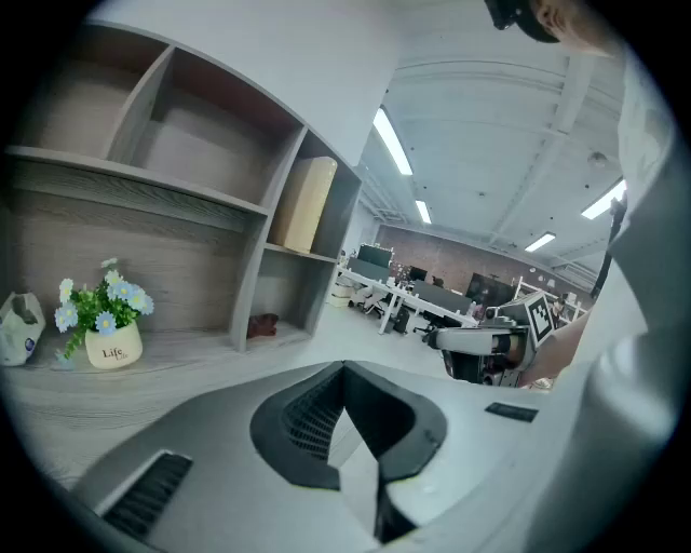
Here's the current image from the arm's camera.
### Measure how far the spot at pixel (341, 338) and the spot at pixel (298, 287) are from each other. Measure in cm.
About 164.4 cm.

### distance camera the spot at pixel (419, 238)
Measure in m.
About 4.863 m.

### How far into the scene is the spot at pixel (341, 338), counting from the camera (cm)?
About 205.0 cm.

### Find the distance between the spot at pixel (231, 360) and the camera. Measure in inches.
About 12.3 in.

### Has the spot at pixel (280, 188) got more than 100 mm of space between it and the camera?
Yes.

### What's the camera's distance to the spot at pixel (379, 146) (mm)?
About 2213 mm.

